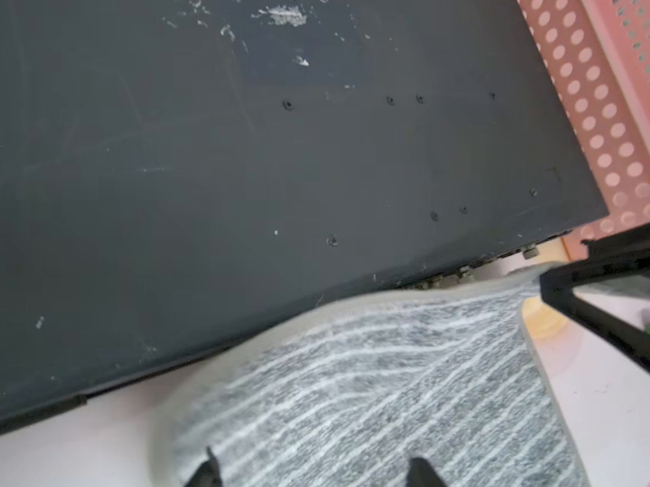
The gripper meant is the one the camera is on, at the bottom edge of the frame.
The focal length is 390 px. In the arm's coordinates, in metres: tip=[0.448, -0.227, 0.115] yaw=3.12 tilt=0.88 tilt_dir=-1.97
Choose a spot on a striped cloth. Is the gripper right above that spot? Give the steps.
Striped cloth: pixel (366, 403)
Where the gripper would land: (252, 454)
Gap right in the picture ≈ 0.052 m
Gap up in the picture ≈ 0.017 m
Picture right, in the arm's axes = (cos(yaw), sin(yaw)) = (cos(3.12), sin(3.12)) = (-1.000, 0.022)
Picture up, in the arm's axes = (-sin(yaw), cos(yaw)) = (-0.022, -1.000)
Move = gap right × picture right + gap up × picture up = 0.052 × (-1.000, 0.022) + 0.017 × (-0.022, -1.000) = (-0.052, -0.016) m
Goal = tip + move = (0.448, -0.227) + (-0.052, -0.016) = (0.396, -0.243) m
Length of the move = √((-0.052)² + (-0.016)²) = 0.054 m
Lined up (within 0.02 m)? 0.054 ≥ 0.02, so no
